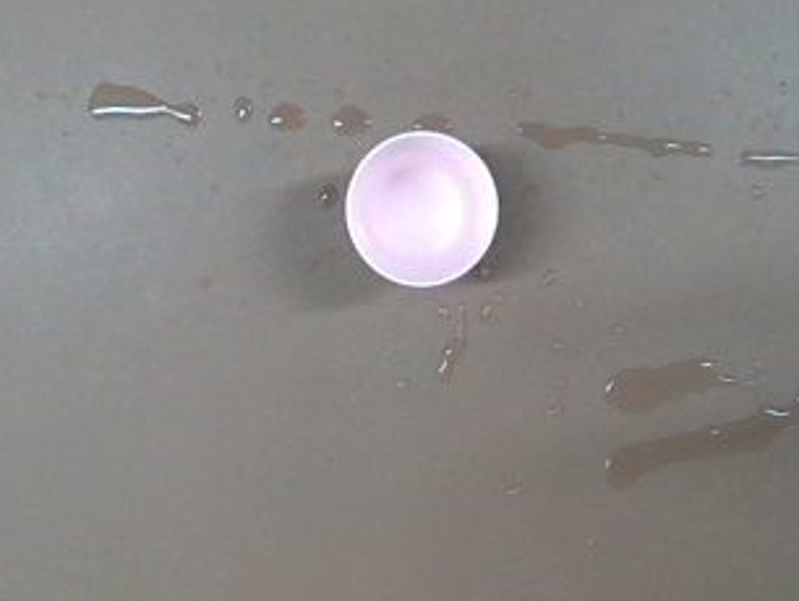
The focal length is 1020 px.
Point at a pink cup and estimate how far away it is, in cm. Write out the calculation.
Location: (421, 202)
Edge pixels: (421, 131), (421, 286)
Size in pixels = 286 - 131 = 155 px
Physical size: about 7.7 cm
Distance = focal length * physical size / size in pixels = 1020 * 7.7 / 155 = 50.7 cm
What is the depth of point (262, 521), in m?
0.627
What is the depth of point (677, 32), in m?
0.568
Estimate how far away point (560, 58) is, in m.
0.572
